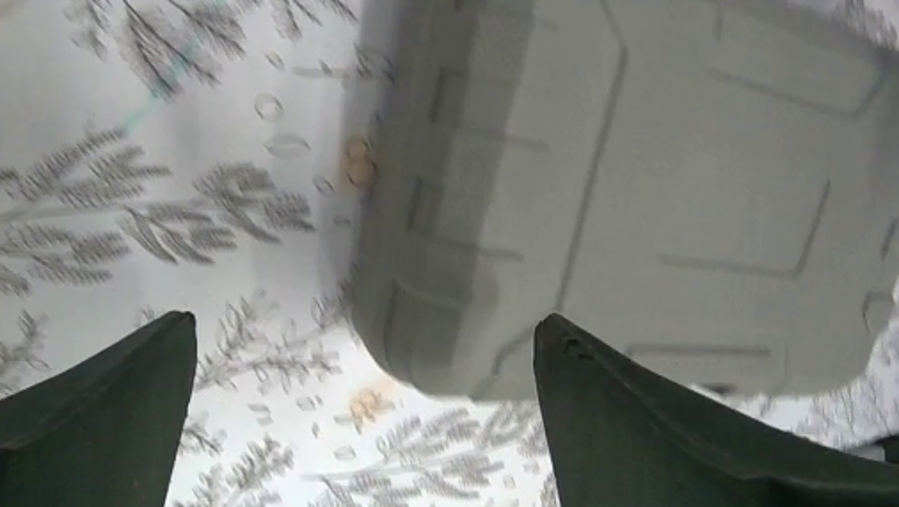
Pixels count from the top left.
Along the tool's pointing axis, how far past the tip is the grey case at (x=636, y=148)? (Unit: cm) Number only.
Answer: 4.6
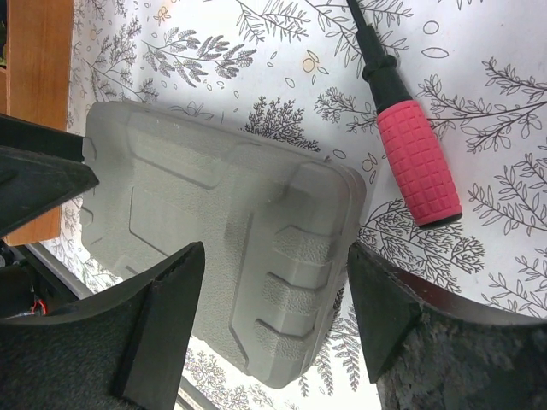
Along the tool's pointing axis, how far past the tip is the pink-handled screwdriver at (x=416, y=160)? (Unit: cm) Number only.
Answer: 2.3
